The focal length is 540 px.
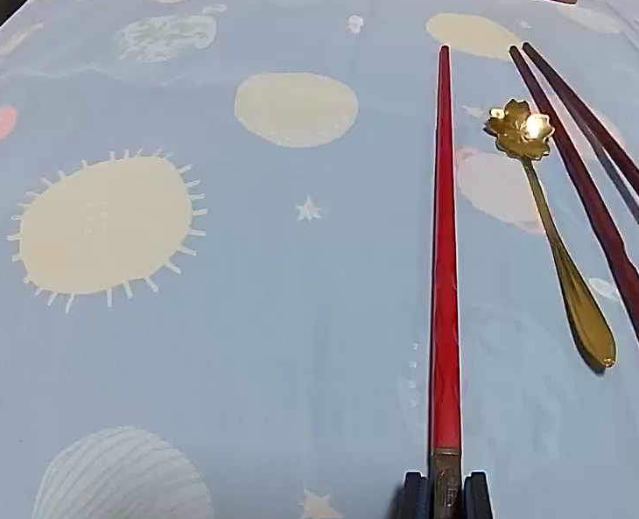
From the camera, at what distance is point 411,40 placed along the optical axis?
25.4 centimetres

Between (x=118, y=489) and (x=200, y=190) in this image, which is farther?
(x=200, y=190)

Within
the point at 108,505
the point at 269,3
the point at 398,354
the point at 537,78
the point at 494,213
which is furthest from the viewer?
the point at 269,3

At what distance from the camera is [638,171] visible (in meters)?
0.195

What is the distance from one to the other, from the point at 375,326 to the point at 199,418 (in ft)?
0.177

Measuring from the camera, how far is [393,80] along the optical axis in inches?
8.98

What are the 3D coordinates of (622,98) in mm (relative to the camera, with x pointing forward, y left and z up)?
(240, -150, 90)

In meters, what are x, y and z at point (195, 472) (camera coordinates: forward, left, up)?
(0.121, 0.032, -0.049)

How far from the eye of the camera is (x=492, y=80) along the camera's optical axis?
0.772 ft

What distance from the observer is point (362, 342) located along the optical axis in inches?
5.68

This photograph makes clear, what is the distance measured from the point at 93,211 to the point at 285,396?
0.314 feet

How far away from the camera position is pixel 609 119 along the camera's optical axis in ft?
0.739

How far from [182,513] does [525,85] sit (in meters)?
0.227

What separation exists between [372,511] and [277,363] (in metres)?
0.046

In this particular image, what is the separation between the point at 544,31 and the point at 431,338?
0.231 meters

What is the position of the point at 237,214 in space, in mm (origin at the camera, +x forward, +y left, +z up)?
(173, 27, 15)

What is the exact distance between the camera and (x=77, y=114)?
20.7 cm

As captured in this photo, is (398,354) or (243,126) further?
(243,126)

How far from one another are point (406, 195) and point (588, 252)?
0.066m

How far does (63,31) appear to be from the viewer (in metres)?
0.258

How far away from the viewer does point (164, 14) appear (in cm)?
26.3

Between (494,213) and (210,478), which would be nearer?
(210,478)

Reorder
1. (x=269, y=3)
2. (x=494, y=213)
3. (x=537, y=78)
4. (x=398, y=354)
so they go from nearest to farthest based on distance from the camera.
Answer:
(x=398, y=354) < (x=494, y=213) < (x=537, y=78) < (x=269, y=3)
